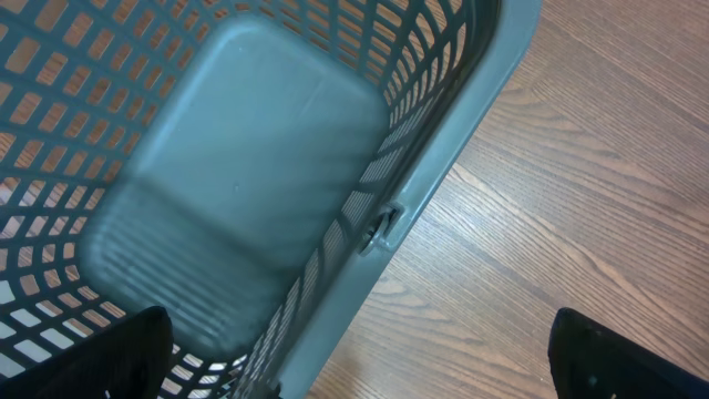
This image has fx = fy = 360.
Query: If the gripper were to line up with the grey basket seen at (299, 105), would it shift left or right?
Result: That's left.
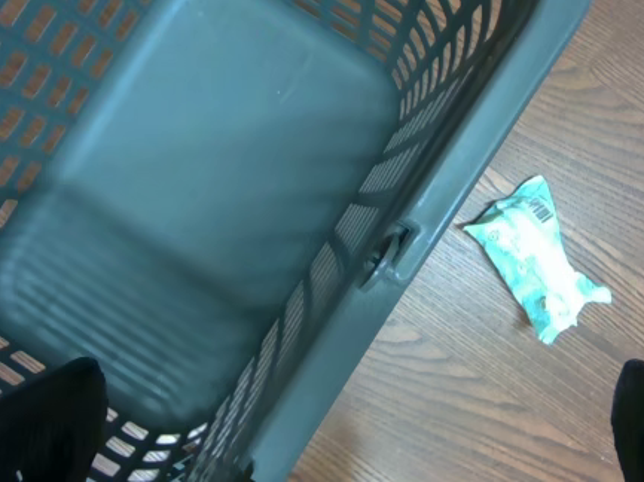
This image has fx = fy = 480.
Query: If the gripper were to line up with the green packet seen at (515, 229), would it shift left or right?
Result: That's right.
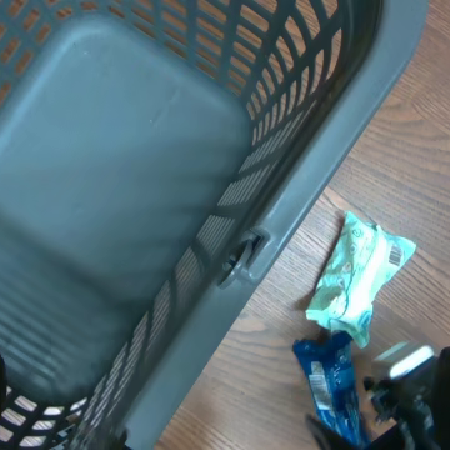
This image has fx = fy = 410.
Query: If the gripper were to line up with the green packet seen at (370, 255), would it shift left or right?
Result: That's right.
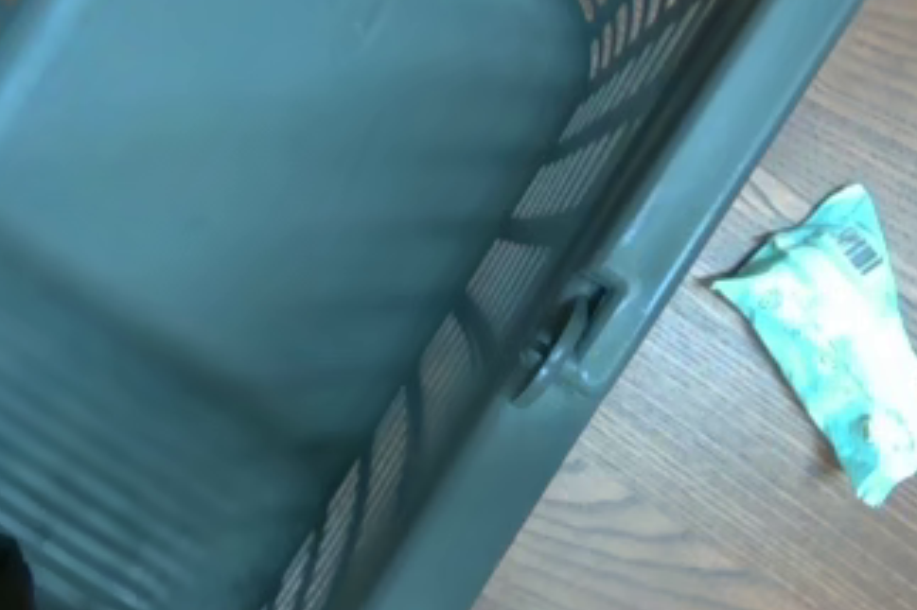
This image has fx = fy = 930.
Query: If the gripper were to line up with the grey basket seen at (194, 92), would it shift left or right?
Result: That's left.
